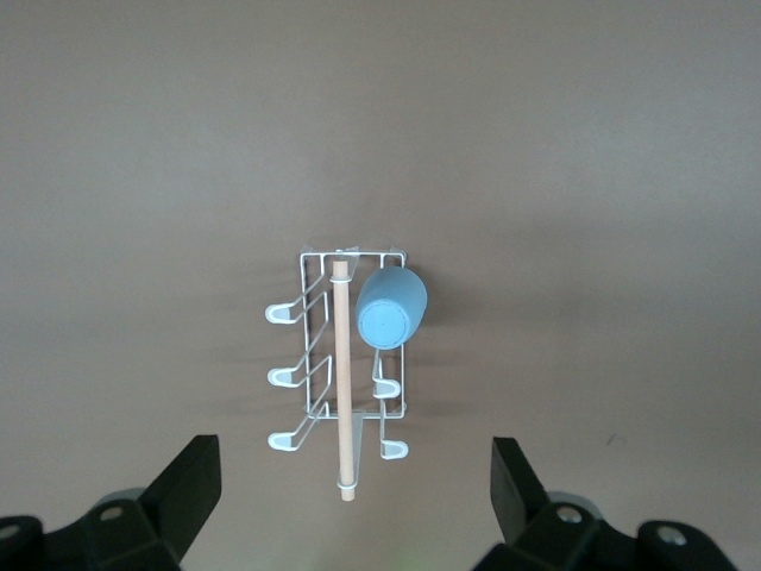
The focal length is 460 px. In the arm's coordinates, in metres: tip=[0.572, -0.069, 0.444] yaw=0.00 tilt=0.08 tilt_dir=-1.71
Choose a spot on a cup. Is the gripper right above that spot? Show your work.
Cup: pixel (389, 306)
Where the gripper would land: (376, 305)
Error right in the picture ≈ 0.012 m
Error up in the picture ≈ -0.001 m
Picture right, in the arm's axes = (cos(yaw), sin(yaw)) = (cos(0.00), sin(0.00)) = (1.000, 0.000)
Picture up, in the arm's axes = (-sin(yaw), cos(yaw)) = (0.000, 1.000)
Move = error right × picture right + error up × picture up = 0.012 × (1.000, 0.000) + (-0.001) × (0.000, 1.000) = (0.012, -0.001) m
Target = tip + move = (0.572, -0.069) + (0.012, -0.001) = (0.584, -0.070) m
Distance to move = √(0.012² + (-0.001)²) = 0.012 m
Lined up (within 0.02 m)? 0.012 < 0.02, so yes
